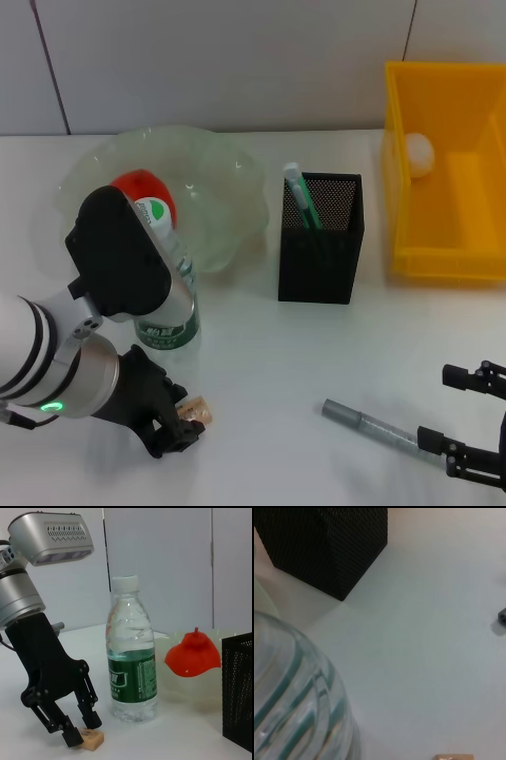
The camera sees the surface at x=129, y=624 at a depth of 15 inches.
Depth-wise, the surface at x=83, y=629 exceeds the surface at x=176, y=585 by 8 inches.
The distance from the camera to the eraser seen at x=91, y=740 is 14 inches.
The distance from the surface at x=242, y=590 to the eraser seen at x=91, y=740 is 16 inches.
Measured from the camera, the surface at x=181, y=522 is 28 inches away.
From the viewpoint of this photo, the surface at x=78, y=641 is 33 inches away.
